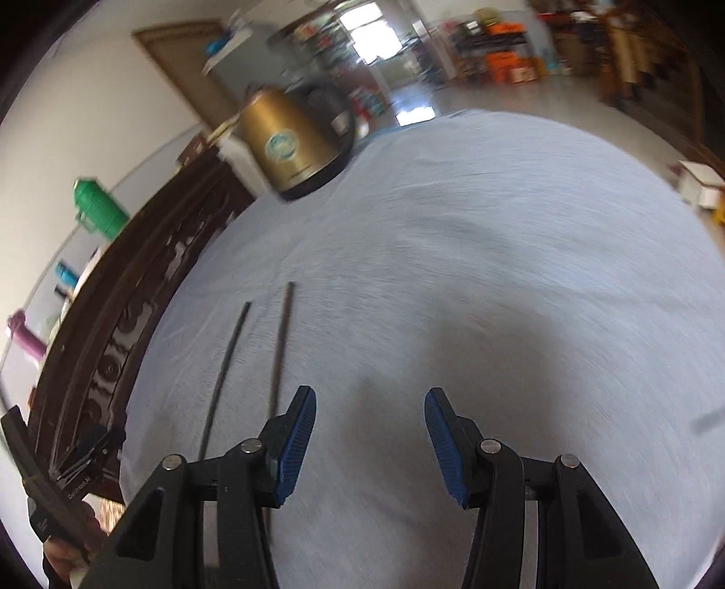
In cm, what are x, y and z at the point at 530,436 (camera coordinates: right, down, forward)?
(8.6, 6.1, 11.9)

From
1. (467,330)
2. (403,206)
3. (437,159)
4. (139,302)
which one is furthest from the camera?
(139,302)

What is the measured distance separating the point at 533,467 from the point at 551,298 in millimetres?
126

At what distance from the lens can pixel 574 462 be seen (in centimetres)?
6.0

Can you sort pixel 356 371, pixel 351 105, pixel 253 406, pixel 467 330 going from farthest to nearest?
pixel 351 105 > pixel 253 406 > pixel 356 371 > pixel 467 330

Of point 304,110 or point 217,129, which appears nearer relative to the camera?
point 304,110

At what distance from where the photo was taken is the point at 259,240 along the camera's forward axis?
42.2 centimetres

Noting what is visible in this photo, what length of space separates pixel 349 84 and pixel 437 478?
4.523m

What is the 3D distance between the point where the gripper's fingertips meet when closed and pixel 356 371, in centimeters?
6.5

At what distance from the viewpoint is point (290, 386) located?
21.4cm

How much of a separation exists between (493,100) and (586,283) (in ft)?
10.046

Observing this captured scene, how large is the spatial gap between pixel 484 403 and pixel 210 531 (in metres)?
0.243

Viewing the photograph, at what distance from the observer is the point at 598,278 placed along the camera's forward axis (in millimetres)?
141

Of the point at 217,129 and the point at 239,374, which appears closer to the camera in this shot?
the point at 239,374

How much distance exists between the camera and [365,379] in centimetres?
18.6

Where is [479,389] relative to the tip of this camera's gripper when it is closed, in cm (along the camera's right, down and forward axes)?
(6.3, 0.3, 1.8)

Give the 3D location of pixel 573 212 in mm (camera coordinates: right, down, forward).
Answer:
(177, -92, 178)

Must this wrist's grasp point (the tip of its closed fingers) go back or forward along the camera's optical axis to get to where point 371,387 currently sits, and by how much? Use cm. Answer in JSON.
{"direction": "forward", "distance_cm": 5.2}

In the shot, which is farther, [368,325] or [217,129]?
[217,129]

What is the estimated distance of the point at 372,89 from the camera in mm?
3045

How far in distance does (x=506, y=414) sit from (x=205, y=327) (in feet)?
1.239

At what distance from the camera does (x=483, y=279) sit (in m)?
0.187

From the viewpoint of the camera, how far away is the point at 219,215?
698 millimetres

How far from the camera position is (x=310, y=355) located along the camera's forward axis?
222 mm

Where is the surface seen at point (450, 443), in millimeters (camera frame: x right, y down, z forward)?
(27, 41, 82)

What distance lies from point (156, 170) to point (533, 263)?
2.195m

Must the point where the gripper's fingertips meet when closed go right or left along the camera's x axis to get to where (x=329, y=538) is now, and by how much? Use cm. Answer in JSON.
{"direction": "left", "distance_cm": 2.4}
